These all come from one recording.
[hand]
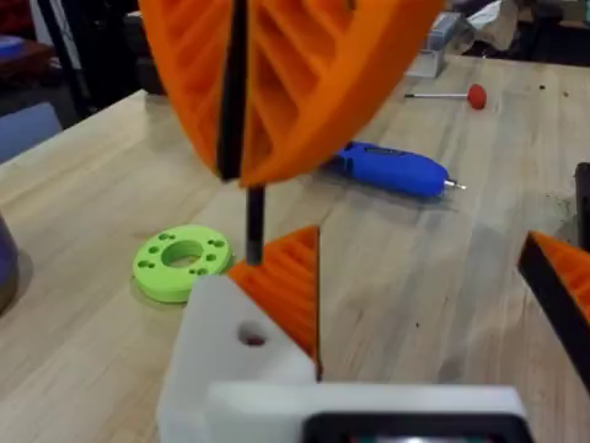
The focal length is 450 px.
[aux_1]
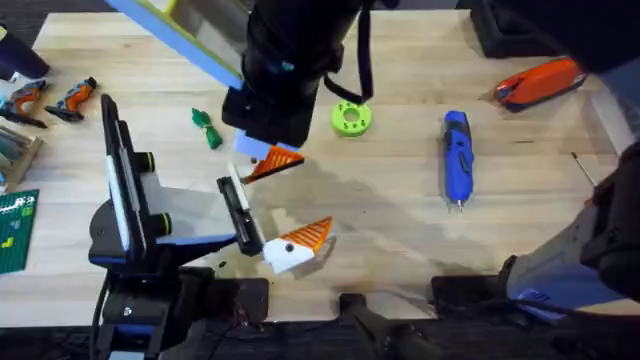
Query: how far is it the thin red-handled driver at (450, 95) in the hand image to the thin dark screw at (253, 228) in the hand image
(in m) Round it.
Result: 0.68 meters
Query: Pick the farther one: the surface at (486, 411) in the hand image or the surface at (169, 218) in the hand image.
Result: the surface at (169, 218) in the hand image
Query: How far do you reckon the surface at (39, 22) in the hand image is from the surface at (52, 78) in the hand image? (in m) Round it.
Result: 0.33 meters
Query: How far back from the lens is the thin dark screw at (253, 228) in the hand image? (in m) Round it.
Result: 0.13 meters
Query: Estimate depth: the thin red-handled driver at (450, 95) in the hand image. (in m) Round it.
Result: 0.73 meters
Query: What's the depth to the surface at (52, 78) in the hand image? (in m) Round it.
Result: 3.01 meters
